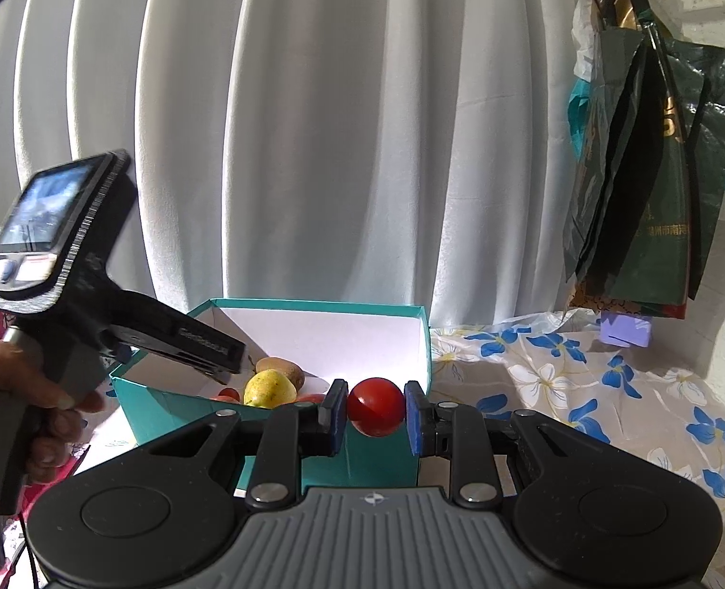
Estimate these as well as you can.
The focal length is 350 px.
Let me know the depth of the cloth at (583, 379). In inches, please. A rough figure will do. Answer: 16in
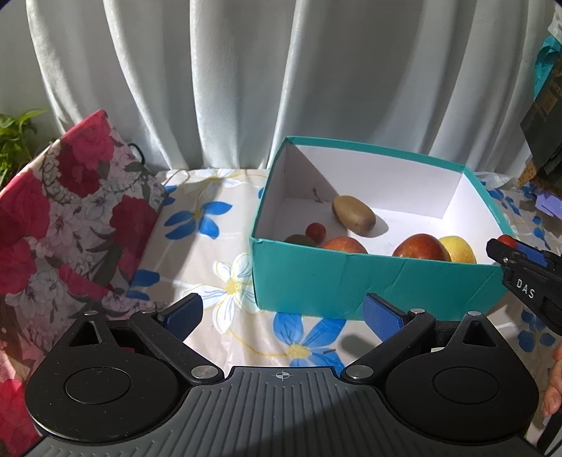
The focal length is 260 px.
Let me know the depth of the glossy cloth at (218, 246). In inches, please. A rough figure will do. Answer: 14in
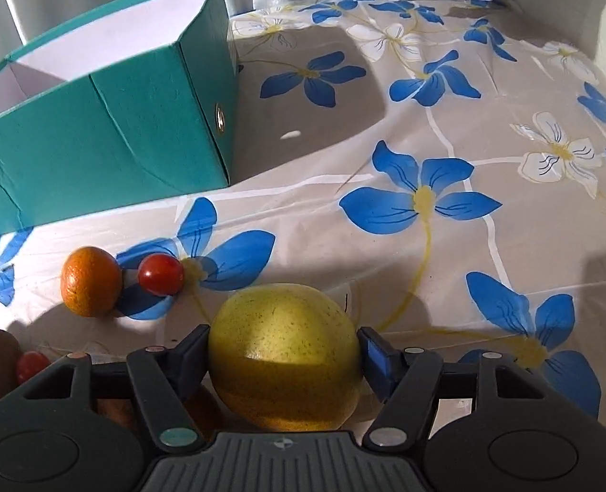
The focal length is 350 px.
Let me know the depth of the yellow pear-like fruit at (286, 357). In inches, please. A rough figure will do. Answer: 4in
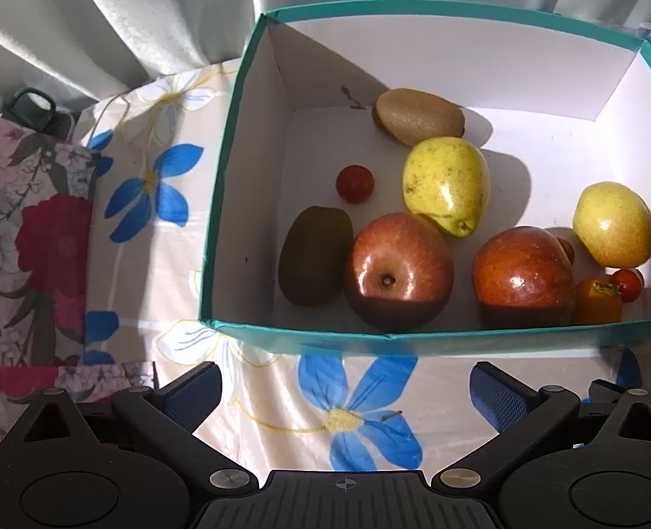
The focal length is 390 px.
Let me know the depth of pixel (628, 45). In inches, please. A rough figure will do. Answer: 7in
